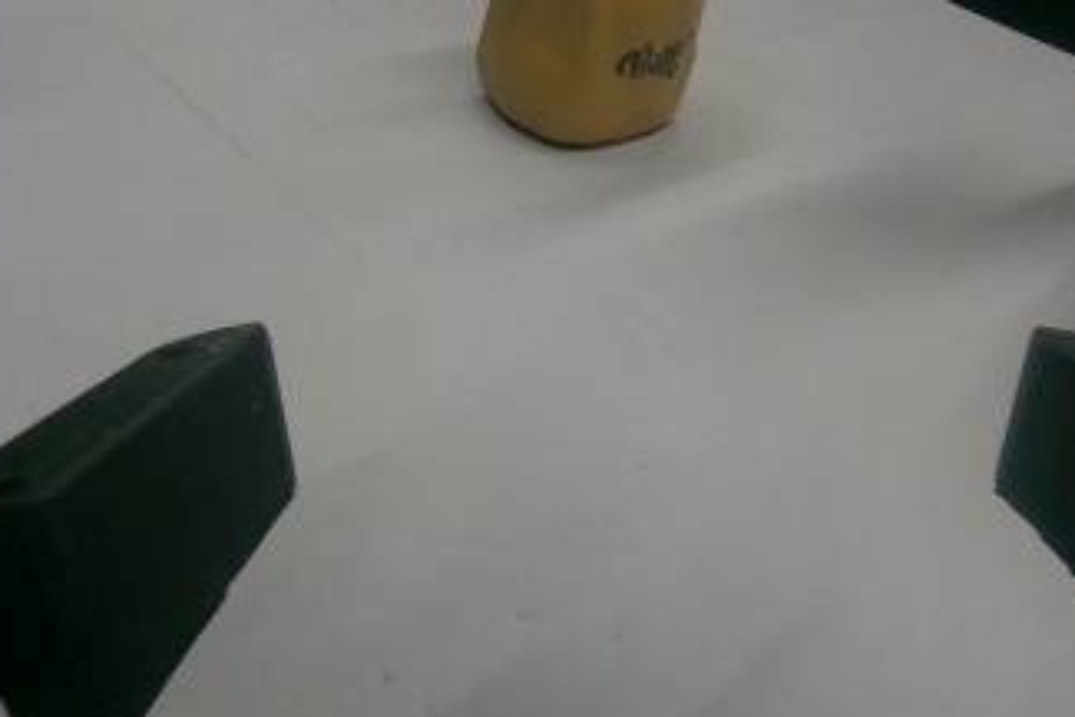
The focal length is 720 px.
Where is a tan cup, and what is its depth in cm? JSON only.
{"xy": [587, 61], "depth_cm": 24.6}
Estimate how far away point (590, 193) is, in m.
0.253
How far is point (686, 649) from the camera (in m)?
0.141
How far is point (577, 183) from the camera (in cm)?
25.6
